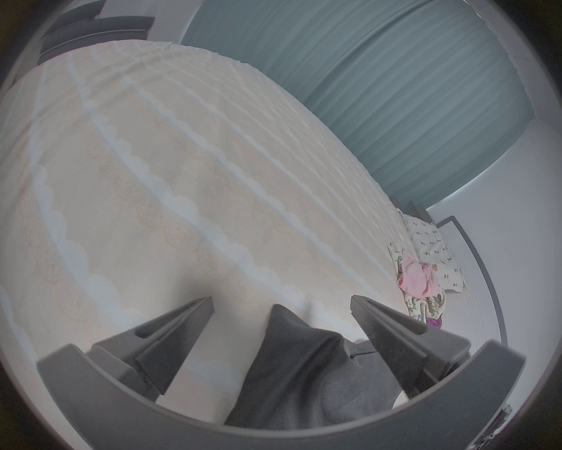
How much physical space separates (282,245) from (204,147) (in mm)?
133

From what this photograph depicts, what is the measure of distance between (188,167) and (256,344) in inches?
6.07

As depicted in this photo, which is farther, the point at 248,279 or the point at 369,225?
the point at 369,225

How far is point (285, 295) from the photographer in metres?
0.123

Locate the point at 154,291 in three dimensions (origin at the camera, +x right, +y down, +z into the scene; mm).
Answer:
(-73, 38, 68)

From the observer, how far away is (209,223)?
11.2 centimetres

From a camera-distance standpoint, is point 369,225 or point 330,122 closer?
point 369,225

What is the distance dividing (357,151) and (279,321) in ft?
4.981

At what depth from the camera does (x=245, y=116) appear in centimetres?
23.6

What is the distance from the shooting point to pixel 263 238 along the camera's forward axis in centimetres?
13.7

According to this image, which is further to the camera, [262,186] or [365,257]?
[365,257]

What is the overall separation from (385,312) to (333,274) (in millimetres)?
111

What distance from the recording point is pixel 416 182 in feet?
3.838

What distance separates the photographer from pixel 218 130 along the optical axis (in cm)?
17.1

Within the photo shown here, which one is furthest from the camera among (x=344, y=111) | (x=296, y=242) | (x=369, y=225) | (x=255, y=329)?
(x=344, y=111)

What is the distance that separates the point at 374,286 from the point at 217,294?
253 millimetres

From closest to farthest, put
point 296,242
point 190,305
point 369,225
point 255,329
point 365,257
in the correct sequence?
point 190,305
point 255,329
point 296,242
point 365,257
point 369,225

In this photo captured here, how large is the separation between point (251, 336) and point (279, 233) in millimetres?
95

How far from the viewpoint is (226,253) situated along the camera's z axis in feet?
0.360

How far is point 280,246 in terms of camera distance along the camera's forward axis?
145mm

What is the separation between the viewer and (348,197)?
0.347 m

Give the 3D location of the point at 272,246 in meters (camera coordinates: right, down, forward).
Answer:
(-0.006, 0.020, 0.139)

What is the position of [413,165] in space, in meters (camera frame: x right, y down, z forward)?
(1.255, -0.566, 1.084)
